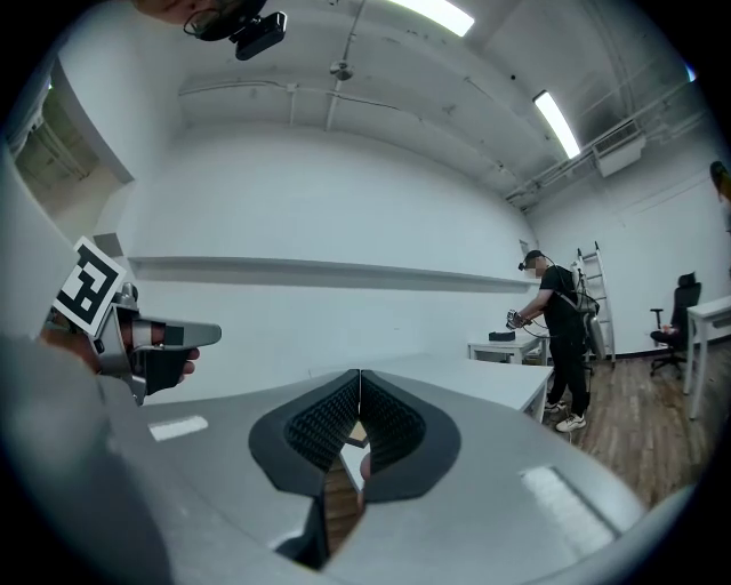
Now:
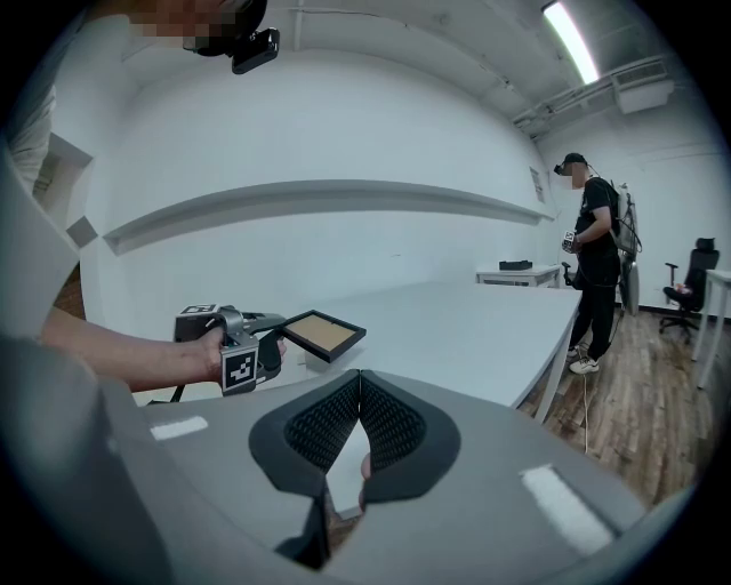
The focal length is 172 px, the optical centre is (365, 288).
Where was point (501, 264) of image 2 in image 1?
[491, 335]
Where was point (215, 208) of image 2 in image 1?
[242, 267]
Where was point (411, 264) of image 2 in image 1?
[408, 337]
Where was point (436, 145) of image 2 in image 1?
[436, 232]
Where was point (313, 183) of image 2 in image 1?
[331, 263]
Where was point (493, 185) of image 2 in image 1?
[484, 264]
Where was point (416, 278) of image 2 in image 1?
[412, 350]
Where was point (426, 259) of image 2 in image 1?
[422, 333]
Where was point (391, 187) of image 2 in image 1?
[395, 270]
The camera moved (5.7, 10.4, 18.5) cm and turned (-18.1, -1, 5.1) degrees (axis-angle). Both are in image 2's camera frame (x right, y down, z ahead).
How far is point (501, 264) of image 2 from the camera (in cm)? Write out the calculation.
Match in image 1: (491, 335)
Lens distortion: too large to triangulate
Estimated depth ~ 132.8 cm
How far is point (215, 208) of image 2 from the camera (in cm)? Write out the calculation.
Match in image 1: (242, 267)
Lens distortion: too large to triangulate
Estimated depth ~ 83.3 cm
